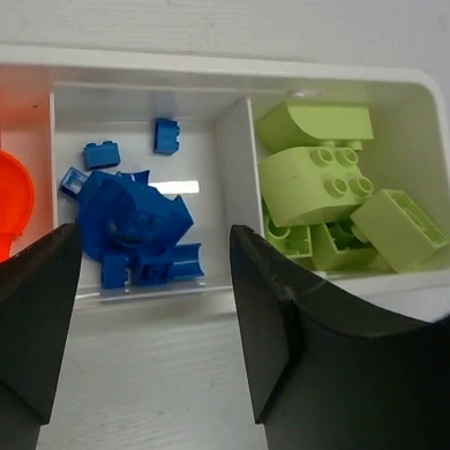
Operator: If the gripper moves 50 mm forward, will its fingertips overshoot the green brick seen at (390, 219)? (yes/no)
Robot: yes
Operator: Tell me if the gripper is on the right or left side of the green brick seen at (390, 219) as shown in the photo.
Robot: left
